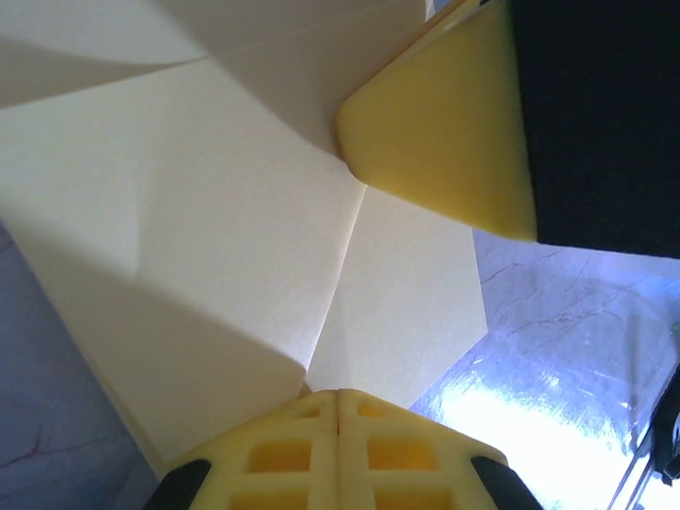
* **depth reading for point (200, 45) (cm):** 6.6
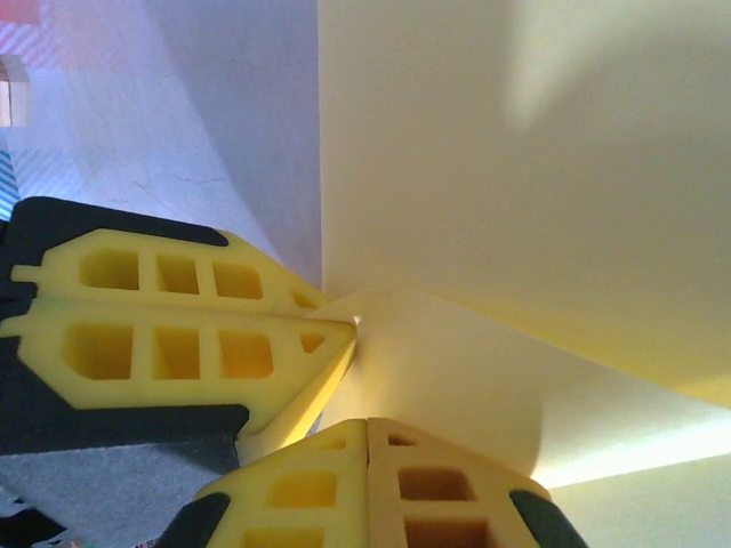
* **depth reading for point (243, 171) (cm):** 13.0
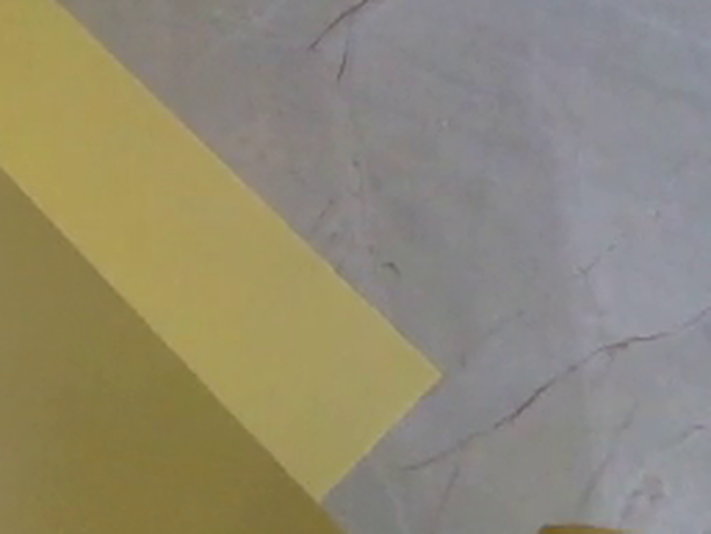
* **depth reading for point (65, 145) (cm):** 13.0
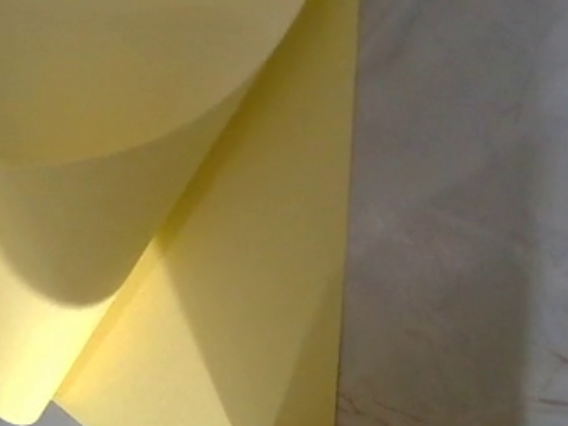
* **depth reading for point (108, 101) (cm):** 8.8
